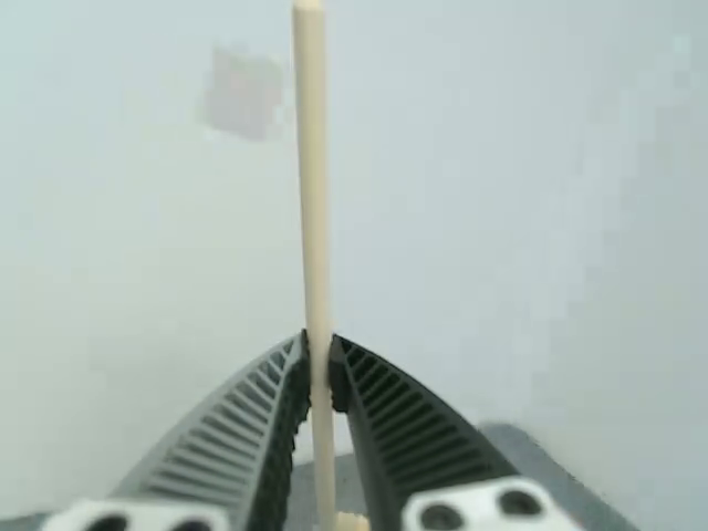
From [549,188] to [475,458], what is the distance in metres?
0.575

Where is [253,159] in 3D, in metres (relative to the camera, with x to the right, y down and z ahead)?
(-0.078, -0.084, 0.393)

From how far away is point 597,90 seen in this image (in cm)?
57.4

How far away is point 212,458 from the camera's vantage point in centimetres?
8.6

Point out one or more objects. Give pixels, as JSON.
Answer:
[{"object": "single wooden chopstick", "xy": [312, 167]}]

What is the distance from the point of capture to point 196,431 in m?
0.092

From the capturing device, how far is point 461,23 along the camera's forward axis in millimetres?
441

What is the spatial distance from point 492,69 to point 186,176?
1.002ft

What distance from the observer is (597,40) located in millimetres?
539

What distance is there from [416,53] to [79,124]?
270 mm

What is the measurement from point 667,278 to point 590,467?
0.873 ft

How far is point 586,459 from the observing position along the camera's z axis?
0.663 m

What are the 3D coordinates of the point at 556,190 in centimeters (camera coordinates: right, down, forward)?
(25.0, -9.2, 61.3)

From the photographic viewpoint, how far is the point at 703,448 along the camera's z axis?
55.2cm

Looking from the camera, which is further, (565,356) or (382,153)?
(565,356)

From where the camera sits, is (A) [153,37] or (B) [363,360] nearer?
(B) [363,360]

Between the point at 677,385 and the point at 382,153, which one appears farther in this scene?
the point at 677,385

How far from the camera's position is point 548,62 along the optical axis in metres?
0.516
